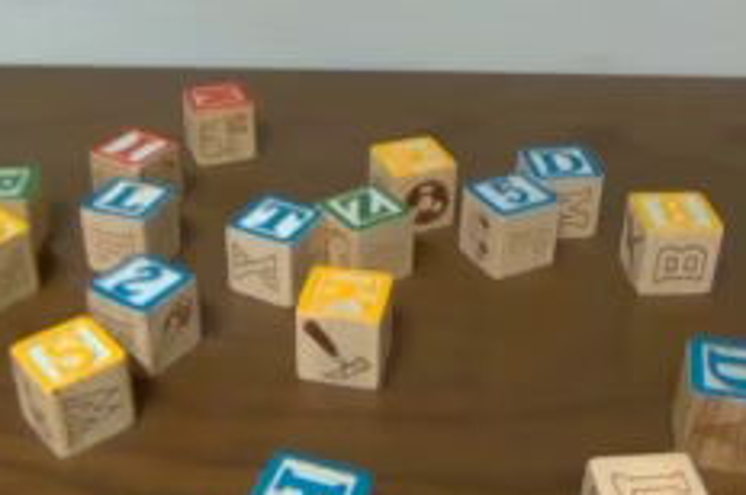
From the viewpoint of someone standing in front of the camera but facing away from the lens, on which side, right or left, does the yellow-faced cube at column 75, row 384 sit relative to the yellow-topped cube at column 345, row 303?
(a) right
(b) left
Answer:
(b)
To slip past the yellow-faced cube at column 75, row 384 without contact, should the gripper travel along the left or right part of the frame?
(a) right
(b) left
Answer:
(a)
